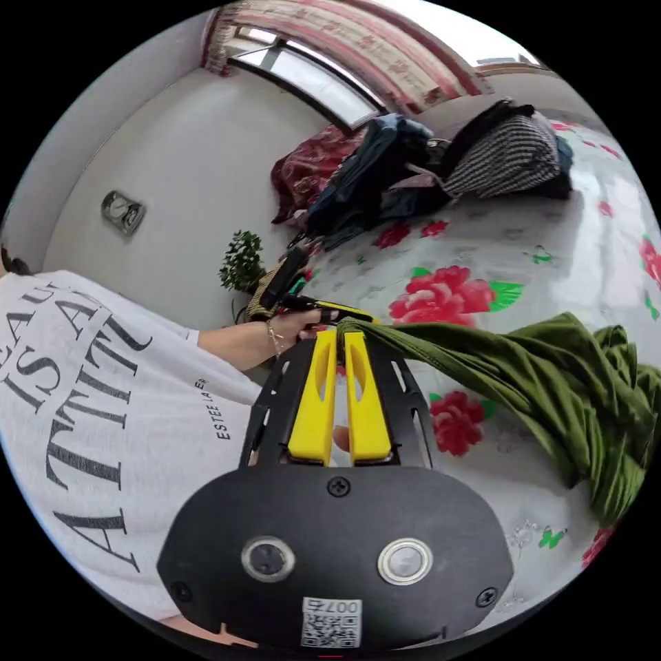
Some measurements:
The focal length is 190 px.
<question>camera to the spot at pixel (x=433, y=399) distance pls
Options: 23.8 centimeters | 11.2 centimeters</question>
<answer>23.8 centimeters</answer>
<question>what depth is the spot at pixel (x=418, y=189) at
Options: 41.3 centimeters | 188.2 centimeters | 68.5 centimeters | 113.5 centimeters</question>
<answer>41.3 centimeters</answer>
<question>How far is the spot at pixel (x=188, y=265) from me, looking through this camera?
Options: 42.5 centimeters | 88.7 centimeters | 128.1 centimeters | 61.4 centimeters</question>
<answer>128.1 centimeters</answer>
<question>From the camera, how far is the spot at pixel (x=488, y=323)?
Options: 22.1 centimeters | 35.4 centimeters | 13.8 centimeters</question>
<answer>22.1 centimeters</answer>
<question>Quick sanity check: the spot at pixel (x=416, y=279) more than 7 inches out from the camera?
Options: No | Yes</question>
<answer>Yes</answer>
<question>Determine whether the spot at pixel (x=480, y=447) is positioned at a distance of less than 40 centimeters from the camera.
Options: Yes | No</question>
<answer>Yes</answer>
